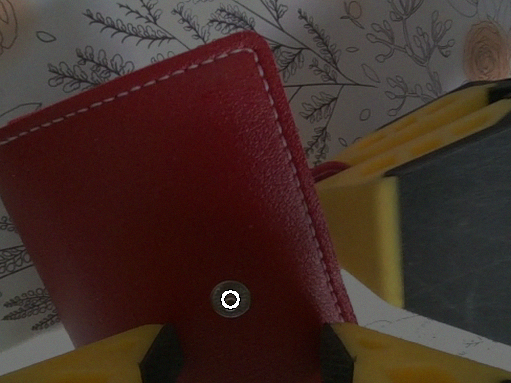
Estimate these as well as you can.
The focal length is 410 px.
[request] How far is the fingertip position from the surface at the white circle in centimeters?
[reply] About 1.1 cm.
